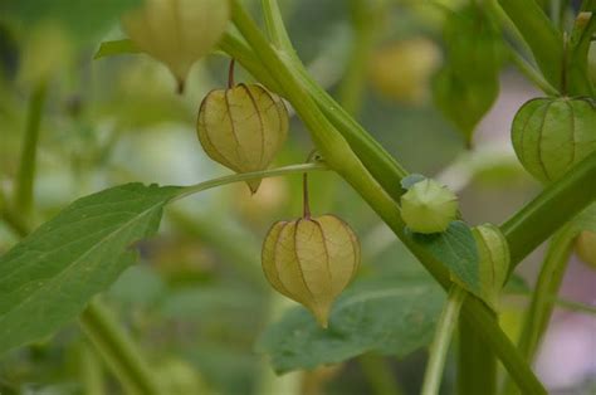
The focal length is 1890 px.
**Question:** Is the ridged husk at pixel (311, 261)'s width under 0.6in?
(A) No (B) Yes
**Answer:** A

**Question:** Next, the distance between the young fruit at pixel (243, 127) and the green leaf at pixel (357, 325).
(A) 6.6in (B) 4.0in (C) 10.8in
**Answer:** A

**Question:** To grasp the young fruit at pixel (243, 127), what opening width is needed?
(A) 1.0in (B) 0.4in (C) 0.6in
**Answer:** A

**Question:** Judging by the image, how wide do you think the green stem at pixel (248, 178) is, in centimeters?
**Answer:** 0.2cm.

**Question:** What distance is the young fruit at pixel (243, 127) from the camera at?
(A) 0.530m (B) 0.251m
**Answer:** A

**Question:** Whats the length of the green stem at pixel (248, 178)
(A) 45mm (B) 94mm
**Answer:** A

